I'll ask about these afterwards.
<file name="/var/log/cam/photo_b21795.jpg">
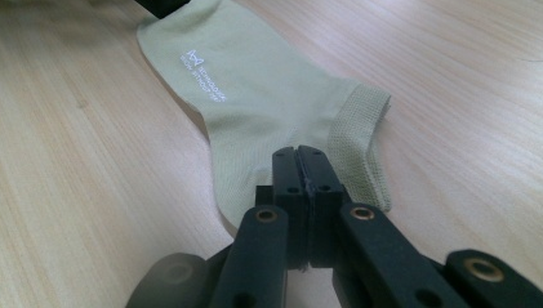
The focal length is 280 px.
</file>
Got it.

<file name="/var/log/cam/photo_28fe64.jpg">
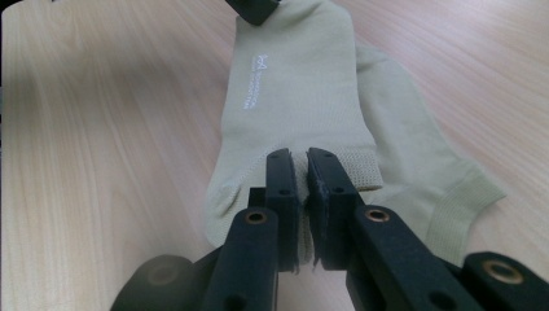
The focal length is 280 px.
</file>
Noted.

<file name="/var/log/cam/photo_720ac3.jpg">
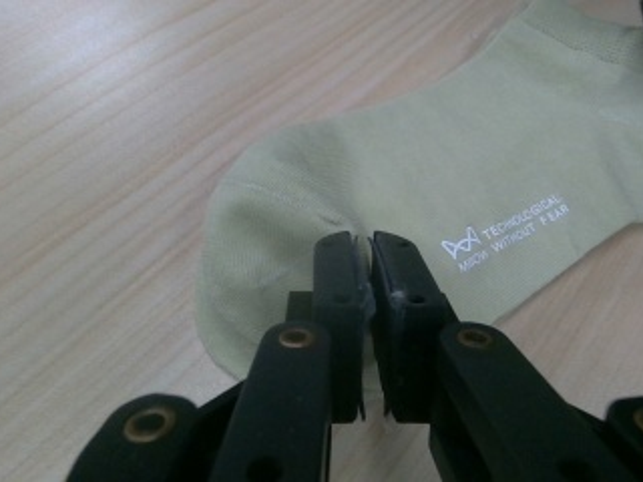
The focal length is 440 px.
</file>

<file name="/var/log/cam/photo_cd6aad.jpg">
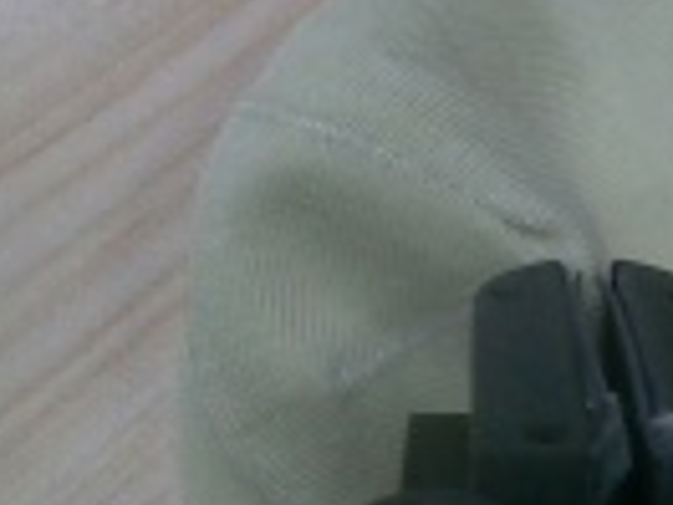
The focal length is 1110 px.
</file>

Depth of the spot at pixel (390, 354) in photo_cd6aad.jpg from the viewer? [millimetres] Approx. 104 millimetres
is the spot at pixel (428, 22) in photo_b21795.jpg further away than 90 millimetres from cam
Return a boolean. True
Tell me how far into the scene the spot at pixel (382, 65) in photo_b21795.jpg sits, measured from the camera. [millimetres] Approx. 180 millimetres
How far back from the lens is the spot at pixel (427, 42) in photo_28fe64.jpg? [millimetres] Approx. 253 millimetres
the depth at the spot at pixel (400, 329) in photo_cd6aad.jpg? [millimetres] Approx. 105 millimetres
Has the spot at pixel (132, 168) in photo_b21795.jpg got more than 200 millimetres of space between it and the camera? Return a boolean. False
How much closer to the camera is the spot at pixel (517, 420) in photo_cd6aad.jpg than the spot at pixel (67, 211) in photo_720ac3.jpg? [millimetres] 56 millimetres
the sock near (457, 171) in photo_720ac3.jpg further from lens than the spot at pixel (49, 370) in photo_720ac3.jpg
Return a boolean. True
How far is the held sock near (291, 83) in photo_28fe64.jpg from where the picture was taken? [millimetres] Approx. 167 millimetres
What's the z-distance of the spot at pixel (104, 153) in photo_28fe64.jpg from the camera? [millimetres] Approx. 214 millimetres
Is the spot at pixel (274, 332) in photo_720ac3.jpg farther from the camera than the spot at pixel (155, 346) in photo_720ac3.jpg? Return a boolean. False
